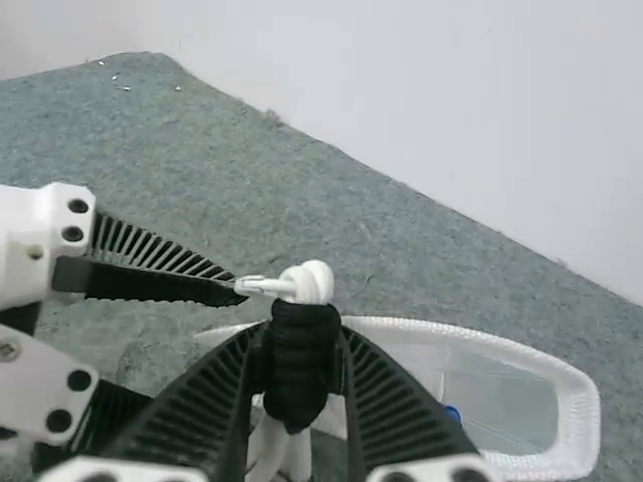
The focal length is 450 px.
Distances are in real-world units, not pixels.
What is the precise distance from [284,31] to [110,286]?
467 mm

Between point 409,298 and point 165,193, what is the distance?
27.1 centimetres

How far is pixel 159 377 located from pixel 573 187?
0.42 metres

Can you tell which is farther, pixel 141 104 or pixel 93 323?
pixel 141 104

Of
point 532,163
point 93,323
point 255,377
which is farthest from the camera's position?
point 532,163

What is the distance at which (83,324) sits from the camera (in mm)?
337

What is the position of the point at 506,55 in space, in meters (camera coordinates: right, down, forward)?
(0.165, -0.173, 0.425)

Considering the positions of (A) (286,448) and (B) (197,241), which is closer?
(A) (286,448)

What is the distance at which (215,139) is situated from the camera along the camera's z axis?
56.0 cm

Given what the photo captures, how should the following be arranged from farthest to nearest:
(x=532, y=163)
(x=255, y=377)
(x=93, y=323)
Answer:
(x=532, y=163) > (x=93, y=323) > (x=255, y=377)

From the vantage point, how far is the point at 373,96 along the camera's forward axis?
1.728 feet

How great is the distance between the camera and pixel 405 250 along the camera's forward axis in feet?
1.56

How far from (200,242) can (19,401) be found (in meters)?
0.32

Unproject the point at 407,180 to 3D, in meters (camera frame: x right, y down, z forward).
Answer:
(0.095, -0.076, 0.559)

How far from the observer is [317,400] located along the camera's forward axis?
123 mm

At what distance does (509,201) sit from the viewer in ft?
1.66

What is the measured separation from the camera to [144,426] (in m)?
0.08

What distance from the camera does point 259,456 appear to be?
13.1cm

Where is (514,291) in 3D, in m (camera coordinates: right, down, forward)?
(0.186, 0.051, 0.458)

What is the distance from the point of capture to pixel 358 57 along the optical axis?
510mm

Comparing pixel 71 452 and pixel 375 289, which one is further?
pixel 375 289

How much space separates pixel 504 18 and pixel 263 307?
0.33 meters
